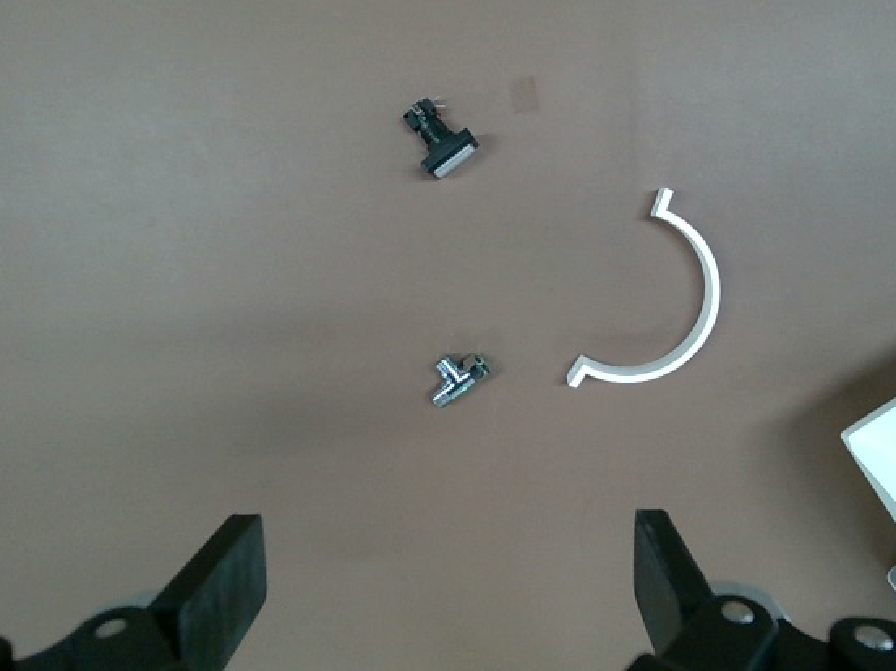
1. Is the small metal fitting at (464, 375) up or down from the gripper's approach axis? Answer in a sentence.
It's down in the gripper's frame.
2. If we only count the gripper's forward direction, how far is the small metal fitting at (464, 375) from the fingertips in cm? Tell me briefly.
40.3 centimeters from the fingertips.
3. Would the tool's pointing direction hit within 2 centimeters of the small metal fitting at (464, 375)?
no
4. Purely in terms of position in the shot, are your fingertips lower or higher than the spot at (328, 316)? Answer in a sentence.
In the shot, the fingertips appear lower than the spot at (328, 316).
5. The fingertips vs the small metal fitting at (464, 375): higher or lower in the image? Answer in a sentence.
The fingertips are lower in the image.
